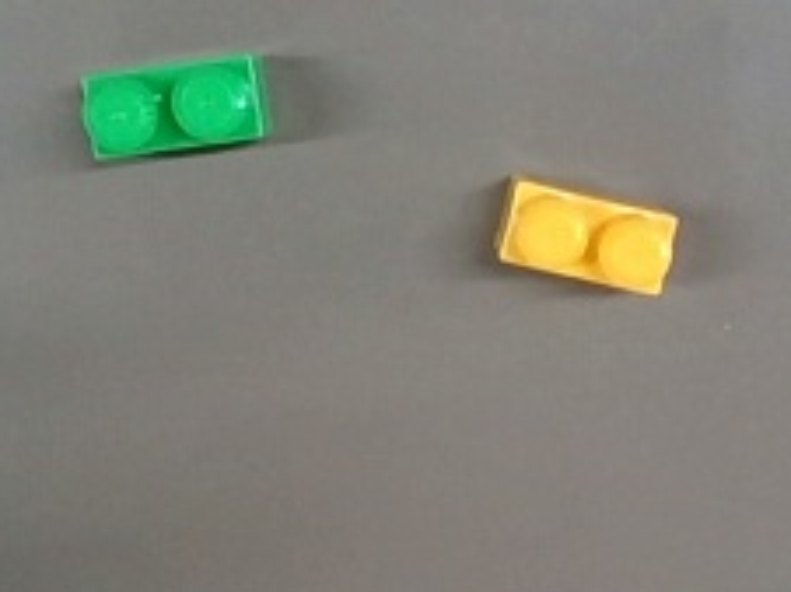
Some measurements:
Prompt: If the arm reached for the image centre instead of the green two-stud brick at (176, 106), which way would it be off from the green two-stud brick at (176, 106), left or right? Format: JSON
Response: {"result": "right"}

Prompt: To slide the green two-stud brick at (176, 106) toward the centre of the photo, which side of it should you push on, left or right? Format: JSON
Response: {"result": "left"}

